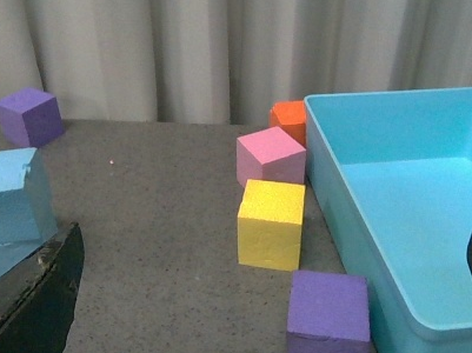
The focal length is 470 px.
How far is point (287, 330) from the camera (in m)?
0.330
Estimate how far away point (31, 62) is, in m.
0.681
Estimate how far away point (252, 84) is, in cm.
72.0
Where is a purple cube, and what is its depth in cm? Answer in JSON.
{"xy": [327, 313], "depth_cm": 33.9}
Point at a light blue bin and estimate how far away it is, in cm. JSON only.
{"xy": [411, 166], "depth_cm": 59.6}
